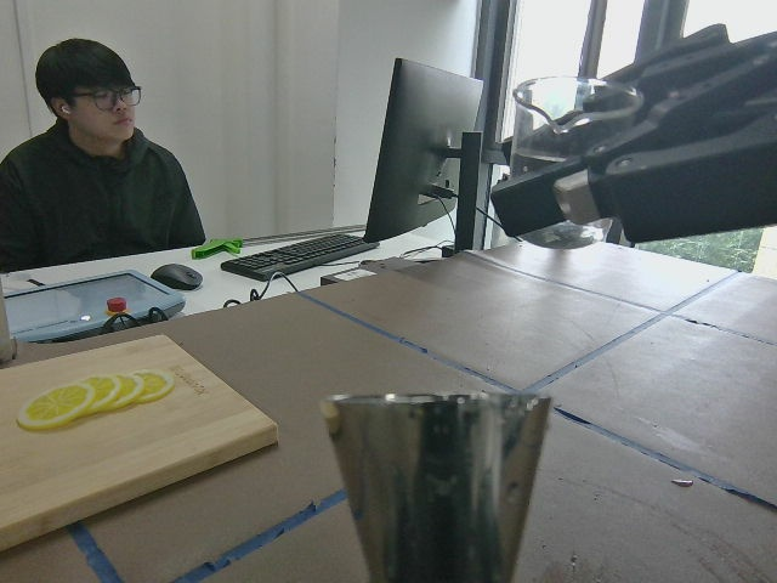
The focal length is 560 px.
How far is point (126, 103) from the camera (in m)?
1.402
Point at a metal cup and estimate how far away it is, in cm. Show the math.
Location: (438, 468)
Edges: (346, 487), (531, 487)
Size in pixels = 531 - 346 = 185 px
True size: about 5.1 cm
Distance from the camera = focal length * true size / size in pixels = 560 * 5.1 / 185 = 15.4 cm
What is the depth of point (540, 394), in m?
0.590
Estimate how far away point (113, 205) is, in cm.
151.5
